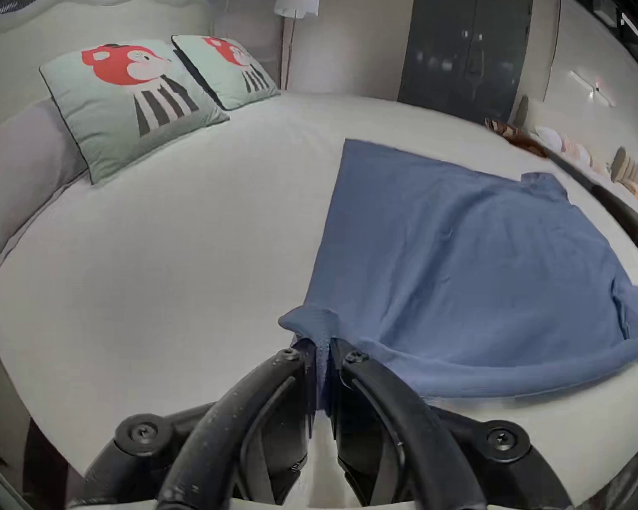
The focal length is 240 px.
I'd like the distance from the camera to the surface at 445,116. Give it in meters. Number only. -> 0.977
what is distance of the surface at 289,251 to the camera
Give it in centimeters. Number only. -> 22.2
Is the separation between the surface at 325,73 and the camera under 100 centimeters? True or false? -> False.
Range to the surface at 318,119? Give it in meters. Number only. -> 0.596
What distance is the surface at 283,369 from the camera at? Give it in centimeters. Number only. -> 8.1
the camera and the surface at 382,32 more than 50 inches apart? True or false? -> True.
